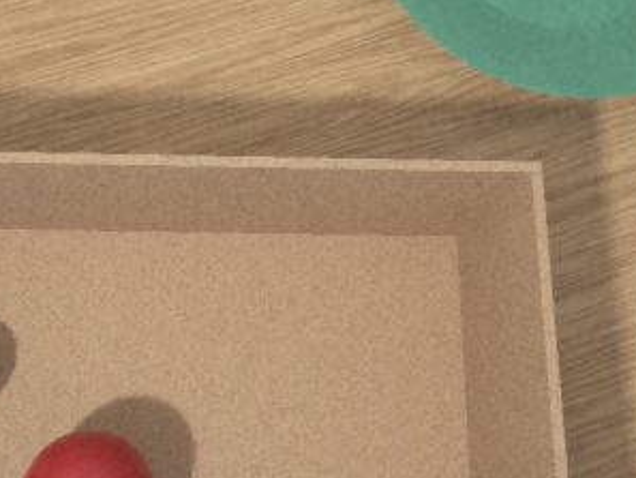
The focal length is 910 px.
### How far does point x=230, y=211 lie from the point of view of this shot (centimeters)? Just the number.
40.2

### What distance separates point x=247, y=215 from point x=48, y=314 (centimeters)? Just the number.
10.9

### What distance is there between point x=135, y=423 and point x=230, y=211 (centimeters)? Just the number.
10.9

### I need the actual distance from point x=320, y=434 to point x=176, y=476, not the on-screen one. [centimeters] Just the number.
6.8

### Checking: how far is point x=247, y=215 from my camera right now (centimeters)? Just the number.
41.1

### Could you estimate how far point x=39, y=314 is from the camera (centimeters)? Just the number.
43.1

